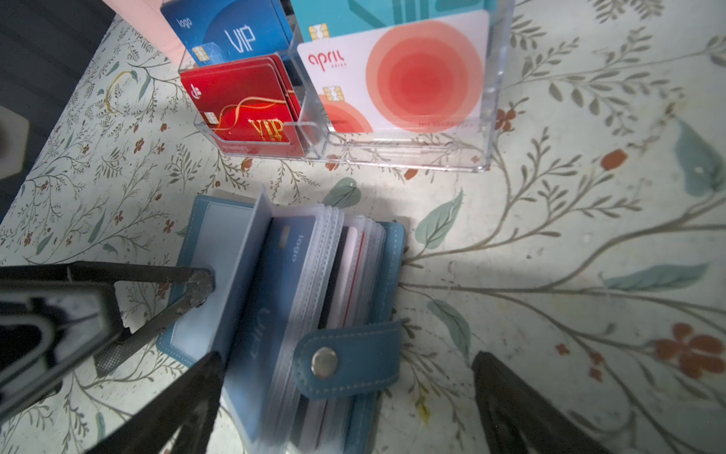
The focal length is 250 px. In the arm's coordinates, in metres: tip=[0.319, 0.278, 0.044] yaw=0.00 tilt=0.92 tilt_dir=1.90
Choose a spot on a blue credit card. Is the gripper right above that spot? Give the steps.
Blue credit card: pixel (258, 345)
Going straight down, the gripper lands at: (346, 366)
Error right in the image ≈ -0.041 m
Error up in the image ≈ 0.006 m
Image right, in the arm's axes = (cos(yaw), sin(yaw)) = (cos(0.00), sin(0.00)) = (1.000, 0.000)
Image up, in the arm's axes = (-sin(yaw), cos(yaw)) = (0.000, 1.000)
Move = error right × image right + error up × image up = -0.041 × (1.000, 0.000) + 0.006 × (0.000, 1.000) = (-0.041, 0.006) m
Target = tip + move = (0.319, 0.278) + (-0.041, 0.006) = (0.278, 0.284) m
Length of the move = √((-0.041)² + 0.006²) = 0.041 m
Lined up (within 0.02 m)? 0.041 ≥ 0.02, so no
